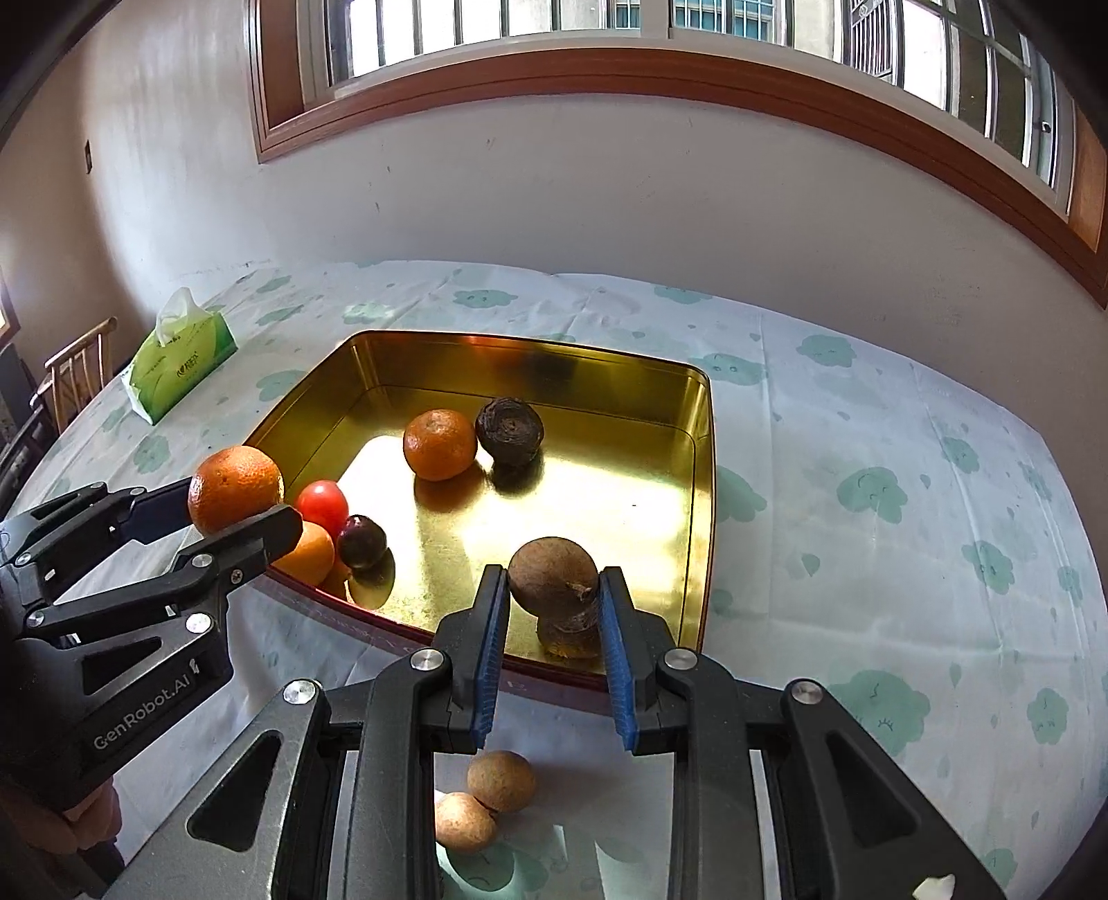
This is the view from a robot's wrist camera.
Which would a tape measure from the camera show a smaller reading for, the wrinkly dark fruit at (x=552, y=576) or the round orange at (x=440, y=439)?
the wrinkly dark fruit
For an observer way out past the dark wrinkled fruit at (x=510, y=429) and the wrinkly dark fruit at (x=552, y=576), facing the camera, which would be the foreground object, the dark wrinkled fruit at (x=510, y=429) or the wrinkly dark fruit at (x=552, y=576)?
the dark wrinkled fruit
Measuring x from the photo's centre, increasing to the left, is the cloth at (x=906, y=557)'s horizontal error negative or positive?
negative
